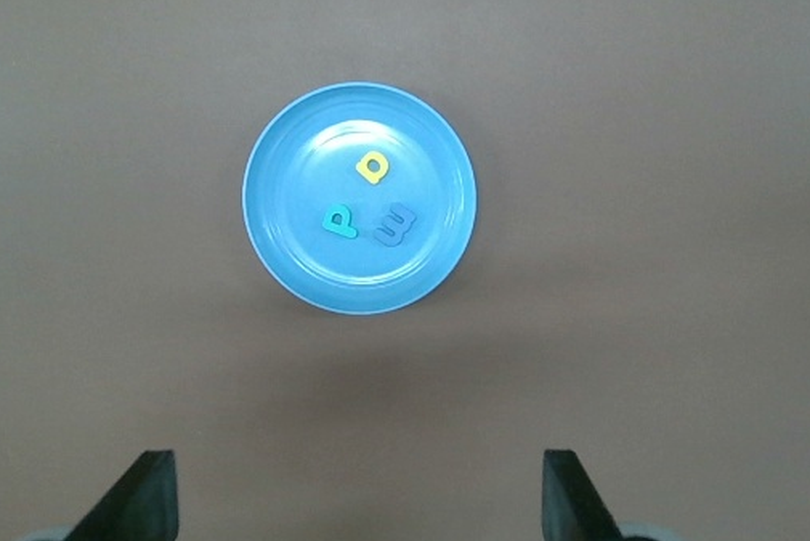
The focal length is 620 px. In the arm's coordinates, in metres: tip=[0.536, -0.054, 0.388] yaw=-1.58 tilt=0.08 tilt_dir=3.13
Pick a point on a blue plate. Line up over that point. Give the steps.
Blue plate: pixel (358, 185)
Spot straight below the gripper: (389, 228)
Offset right in the picture ~ -0.027 m
Offset up in the picture ~ 0.038 m
Picture right, in the arm's axes = (cos(yaw), sin(yaw)) = (cos(-1.58), sin(-1.58)) = (-0.009, -1.000)
Picture up, in the arm's axes = (-sin(yaw), cos(yaw)) = (1.000, -0.009)
Move = offset right * picture right + offset up * picture up = -0.027 * (-0.009, -1.000) + 0.038 * (1.000, -0.009) = (0.038, 0.027) m
Goal = tip + move = (0.536, -0.054) + (0.038, 0.027) = (0.574, -0.027) m
Distance to move = sqrt(0.038**2 + 0.027**2) = 0.047 m
Lined up already (within 0.02 m)? 0.047 >= 0.02, so no
